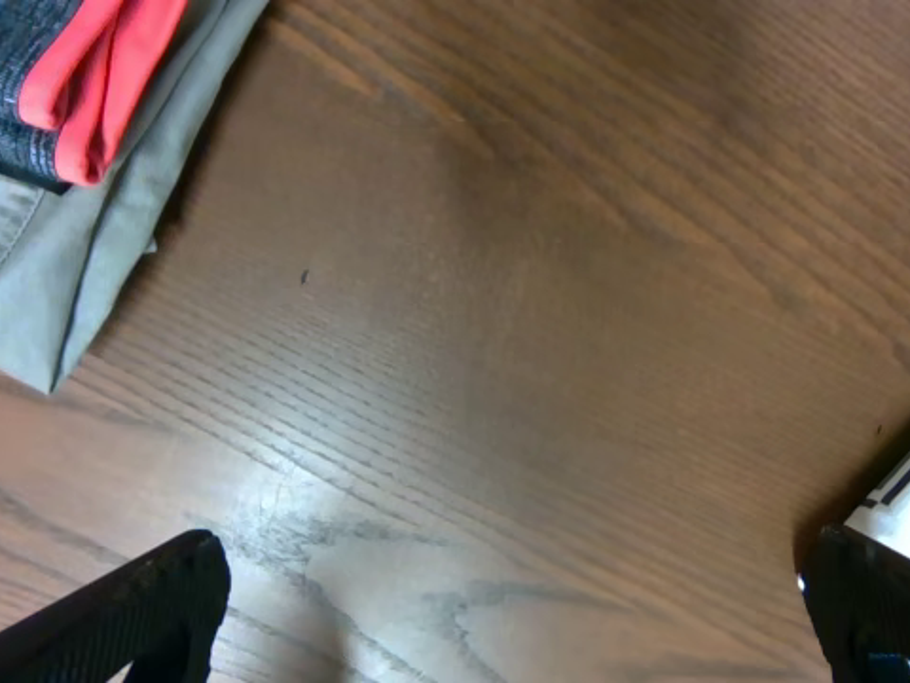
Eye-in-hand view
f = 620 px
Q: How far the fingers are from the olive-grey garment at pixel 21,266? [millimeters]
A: 238
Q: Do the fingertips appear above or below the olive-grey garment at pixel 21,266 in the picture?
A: below
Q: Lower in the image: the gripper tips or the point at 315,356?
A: the gripper tips
